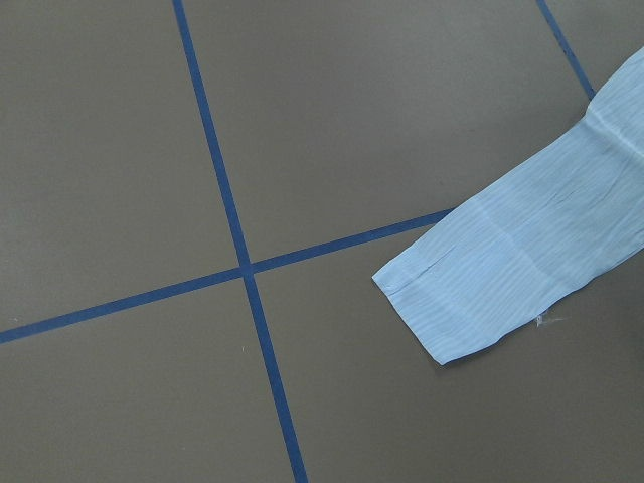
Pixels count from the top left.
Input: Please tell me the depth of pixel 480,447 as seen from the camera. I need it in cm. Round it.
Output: I'd say 39 centimetres.
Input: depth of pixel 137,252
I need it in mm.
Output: It's 428 millimetres away.
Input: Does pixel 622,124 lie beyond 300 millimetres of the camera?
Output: yes
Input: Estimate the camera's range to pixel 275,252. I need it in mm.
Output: Its depth is about 433 millimetres.
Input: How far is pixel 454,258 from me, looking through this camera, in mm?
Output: It's 437 millimetres away.
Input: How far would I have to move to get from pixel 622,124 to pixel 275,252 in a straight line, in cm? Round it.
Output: ~38 centimetres
